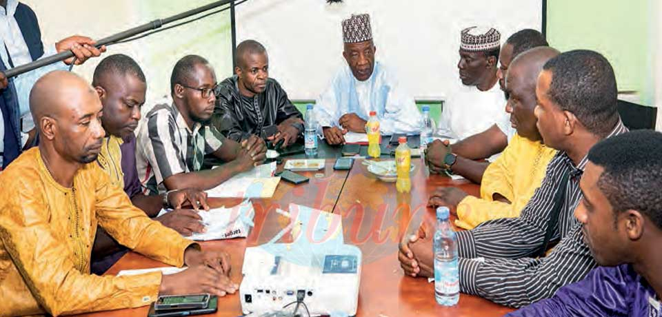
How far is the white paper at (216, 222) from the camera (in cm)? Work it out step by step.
Edge pixels: (186, 236), (250, 229)
Real span ~ 24.4 cm
Apparent span = sqrt((250 - 186)**2 + (236 - 229)**2) = 64 px
Focal length ~ 680 px
Distance = focal length * real span / apparent span = 680 * 24.4 / 64 = 259.2 cm
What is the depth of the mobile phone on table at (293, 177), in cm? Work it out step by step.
Edge pixels: (278, 172), (307, 182)
Real span ~ 14.4 cm
Apparent span = sqrt((307 - 278)**2 + (182 - 172)**2) = 31 px
Distance = focal length * real span / apparent span = 680 * 14.4 / 31 = 315.9 cm
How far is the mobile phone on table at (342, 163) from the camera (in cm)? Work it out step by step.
Edge pixels: (334, 164), (353, 164)
Real span ~ 9.9 cm
Apparent span = 353 - 334 = 19 px
Distance = focal length * real span / apparent span = 680 * 9.9 / 19 = 354.3 cm
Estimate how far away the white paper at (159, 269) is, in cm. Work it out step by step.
Edge pixels: (118, 272), (183, 270)
Real span ~ 21.2 cm
Apparent span = sqrt((183 - 118)**2 + (272 - 270)**2) = 65 px
Distance = focal length * real span / apparent span = 680 * 21.2 / 65 = 221.8 cm
